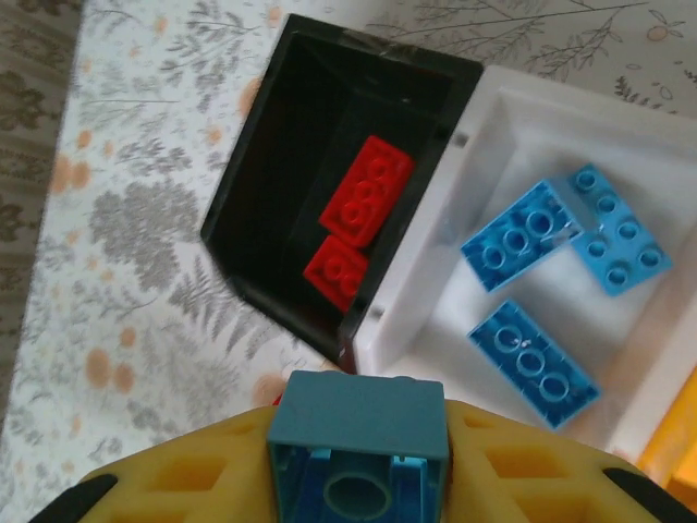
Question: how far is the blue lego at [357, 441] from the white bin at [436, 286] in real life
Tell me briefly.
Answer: About 18 centimetres apart.

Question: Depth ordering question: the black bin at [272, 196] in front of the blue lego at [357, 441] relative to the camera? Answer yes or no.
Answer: No.

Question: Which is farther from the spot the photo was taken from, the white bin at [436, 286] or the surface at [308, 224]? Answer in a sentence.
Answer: The surface at [308, 224] is deeper.

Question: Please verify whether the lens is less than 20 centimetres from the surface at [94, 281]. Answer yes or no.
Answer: No.

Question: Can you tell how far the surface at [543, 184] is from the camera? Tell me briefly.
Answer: 20 centimetres.

